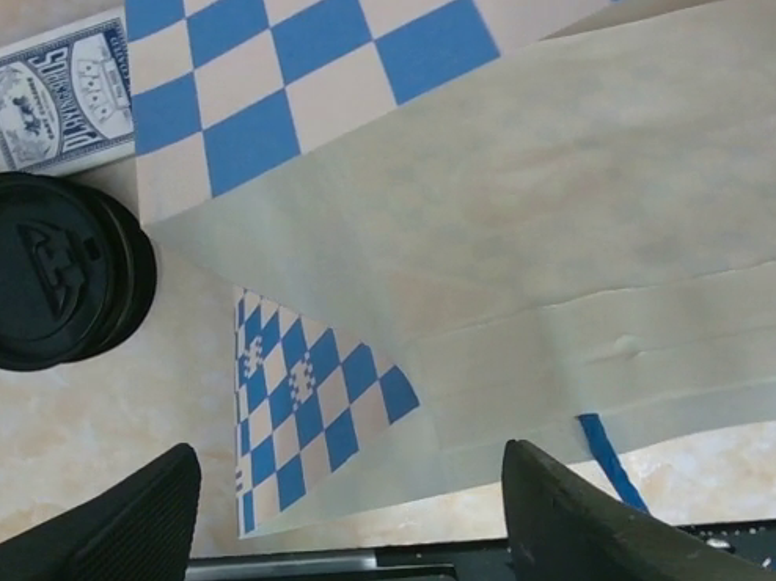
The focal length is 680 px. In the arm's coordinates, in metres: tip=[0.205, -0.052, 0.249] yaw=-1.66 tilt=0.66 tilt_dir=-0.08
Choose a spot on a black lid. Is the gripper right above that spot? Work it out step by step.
Black lid: at (27, 269)
Going straight down, the gripper lands at: (353, 316)
Error right in the picture ≈ -0.156 m
Error up in the picture ≈ 0.029 m
Picture right, in the arm's axes = (cos(yaw), sin(yaw)) = (cos(-1.66), sin(-1.66)) = (-0.089, -0.996)
Picture up, in the arm's axes = (-sin(yaw), cos(yaw)) = (0.996, -0.089)
Move = error right · picture right + error up · picture up = -0.156 · (-0.089, -0.996) + 0.029 · (0.996, -0.089) = (0.043, 0.153) m
New position = tip + move = (0.205, -0.052) + (0.043, 0.153) = (0.248, 0.101) m
Length of the move = √(0.043² + 0.153²) = 0.159 m
Lined up (within 0.02 m)? 0.159 ≥ 0.02, so no
